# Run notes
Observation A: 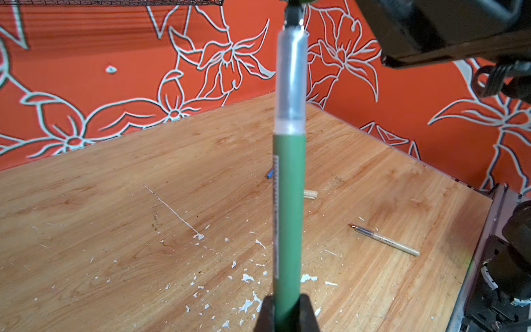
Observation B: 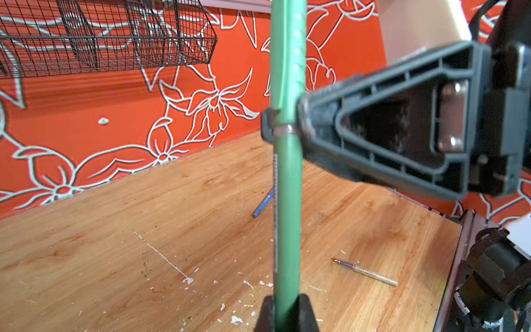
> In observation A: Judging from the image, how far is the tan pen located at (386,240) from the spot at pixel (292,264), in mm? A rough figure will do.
Approximately 387 millimeters.
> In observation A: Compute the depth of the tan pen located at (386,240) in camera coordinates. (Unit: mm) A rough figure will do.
I'd say 397 millimeters.
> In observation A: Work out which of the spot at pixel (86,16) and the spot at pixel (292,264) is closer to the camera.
Closer: the spot at pixel (292,264)
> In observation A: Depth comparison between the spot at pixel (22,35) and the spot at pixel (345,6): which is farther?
Looks like the spot at pixel (345,6).
